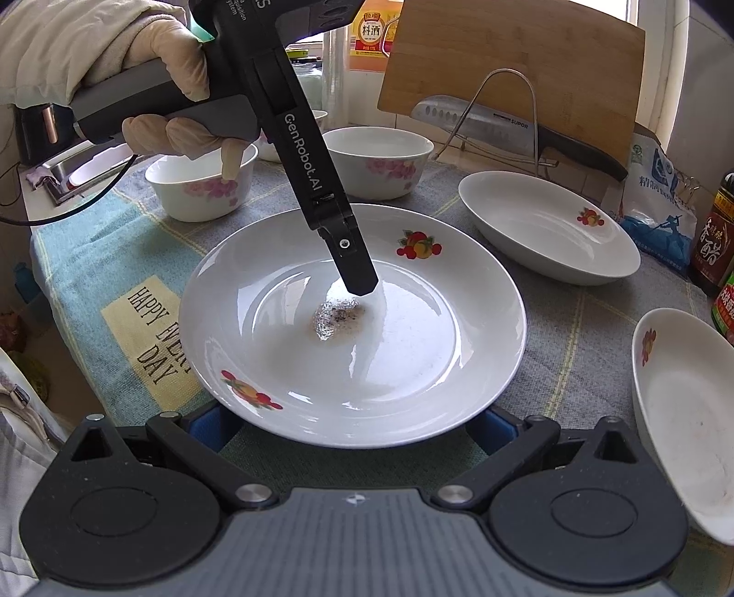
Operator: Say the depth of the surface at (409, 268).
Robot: Looking through the camera, the surface at (409, 268) is about 211 mm away.
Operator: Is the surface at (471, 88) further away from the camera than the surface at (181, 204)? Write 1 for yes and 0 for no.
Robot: 1
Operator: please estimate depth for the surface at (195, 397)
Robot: The z-distance from the camera to the surface at (195, 397) is 165 mm.
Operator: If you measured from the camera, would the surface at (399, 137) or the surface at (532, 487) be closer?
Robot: Of the two, the surface at (399, 137) and the surface at (532, 487), the one nearest the camera is the surface at (532, 487).
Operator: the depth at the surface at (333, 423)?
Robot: The surface at (333, 423) appears at a camera distance of 136 mm.
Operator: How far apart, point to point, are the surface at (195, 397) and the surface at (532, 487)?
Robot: The surface at (195, 397) and the surface at (532, 487) sit about 163 mm from each other.
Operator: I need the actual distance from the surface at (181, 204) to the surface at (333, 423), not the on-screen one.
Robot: Straight-line distance, the surface at (181, 204) to the surface at (333, 423): 234 mm.
